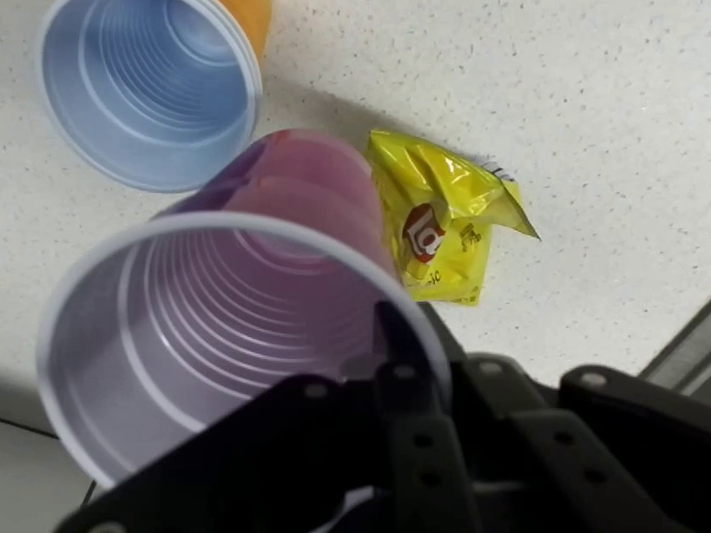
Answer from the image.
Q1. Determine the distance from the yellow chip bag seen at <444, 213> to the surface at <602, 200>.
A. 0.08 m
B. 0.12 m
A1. B

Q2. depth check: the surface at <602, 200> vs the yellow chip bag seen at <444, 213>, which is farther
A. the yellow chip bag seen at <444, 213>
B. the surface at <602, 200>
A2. B

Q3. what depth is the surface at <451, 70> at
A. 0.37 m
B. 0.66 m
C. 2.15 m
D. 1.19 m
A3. A

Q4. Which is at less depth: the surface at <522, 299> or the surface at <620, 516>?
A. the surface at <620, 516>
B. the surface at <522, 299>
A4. A

